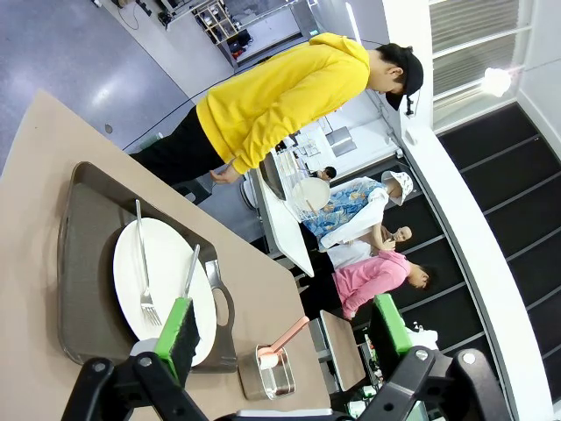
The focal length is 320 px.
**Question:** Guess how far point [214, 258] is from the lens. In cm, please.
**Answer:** 70.0 cm

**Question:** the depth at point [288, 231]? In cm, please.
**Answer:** 166.1 cm

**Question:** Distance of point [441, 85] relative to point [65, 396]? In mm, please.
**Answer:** 4378 mm

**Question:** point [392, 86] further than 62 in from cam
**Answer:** no

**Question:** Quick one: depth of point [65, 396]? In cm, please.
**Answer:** 25.1 cm

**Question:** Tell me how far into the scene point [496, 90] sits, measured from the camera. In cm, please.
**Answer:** 316.9 cm

